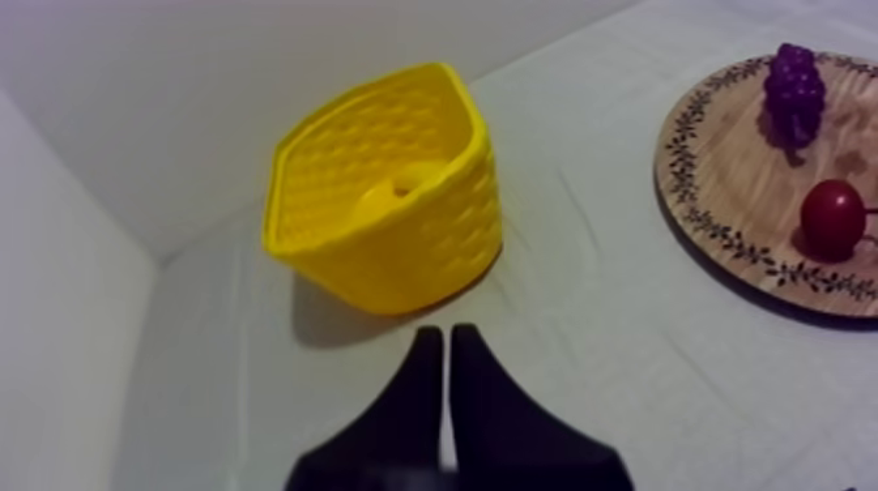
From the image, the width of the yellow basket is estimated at 18.5 centimetres.
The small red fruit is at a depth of 25.2 centimetres.
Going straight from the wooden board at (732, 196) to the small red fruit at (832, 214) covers 9.7 centimetres.
